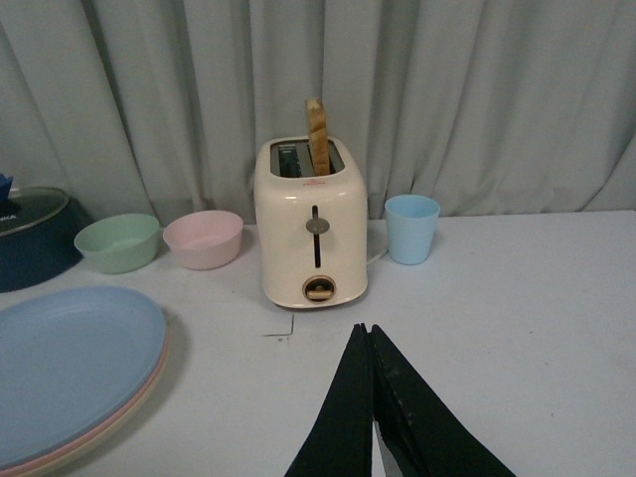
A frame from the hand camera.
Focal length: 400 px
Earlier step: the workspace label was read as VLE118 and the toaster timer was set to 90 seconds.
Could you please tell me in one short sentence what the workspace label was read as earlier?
The workspace label was read as VLE118.
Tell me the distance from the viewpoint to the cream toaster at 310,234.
42.9cm
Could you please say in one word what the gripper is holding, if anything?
Nothing
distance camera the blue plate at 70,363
42.6cm
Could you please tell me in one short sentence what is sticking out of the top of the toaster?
A slice of bread is sticking out of the top of the toaster.
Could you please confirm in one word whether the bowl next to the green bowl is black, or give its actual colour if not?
Pink
